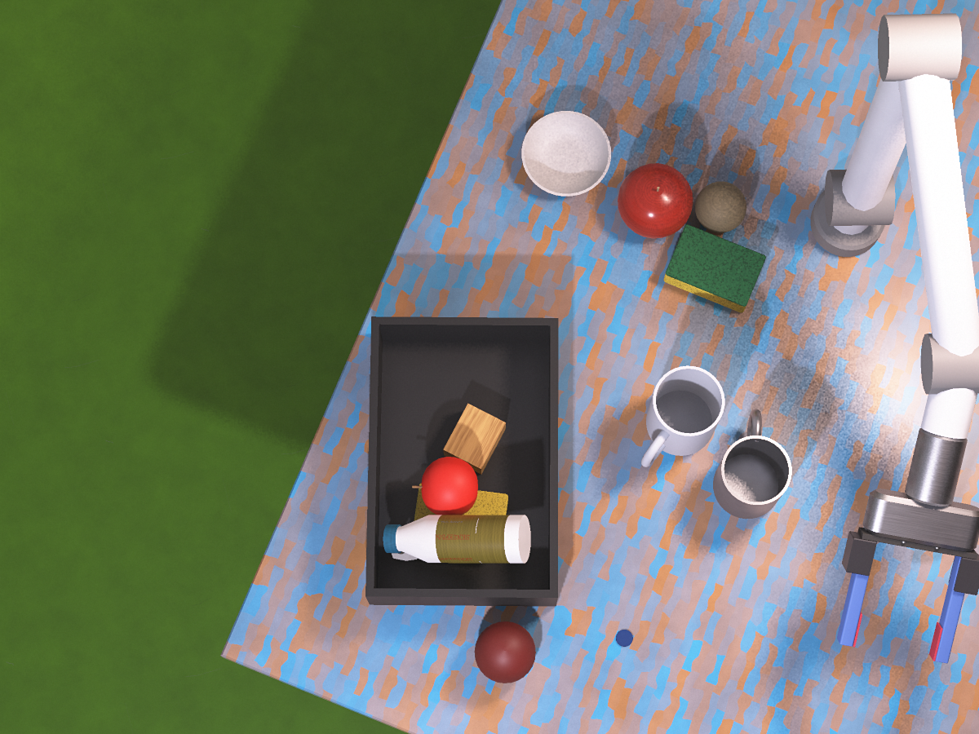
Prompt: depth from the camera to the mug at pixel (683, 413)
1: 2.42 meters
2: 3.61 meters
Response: 1

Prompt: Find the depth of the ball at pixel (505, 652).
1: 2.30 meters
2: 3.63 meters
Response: 1

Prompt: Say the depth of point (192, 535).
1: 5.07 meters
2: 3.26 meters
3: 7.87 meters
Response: 2

